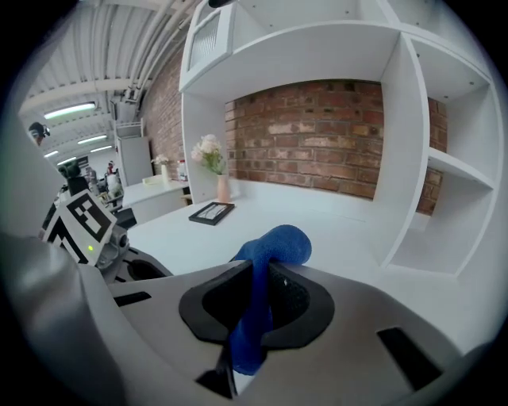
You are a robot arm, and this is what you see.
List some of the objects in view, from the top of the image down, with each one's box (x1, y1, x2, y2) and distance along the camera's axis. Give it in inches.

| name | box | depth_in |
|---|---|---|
| white flower bouquet | [191, 134, 225, 175] | 15.5 |
| white flower bouquet | [151, 154, 169, 165] | 45.2 |
| pink vase | [217, 174, 230, 203] | 20.4 |
| black picture frame | [188, 202, 235, 226] | 15.0 |

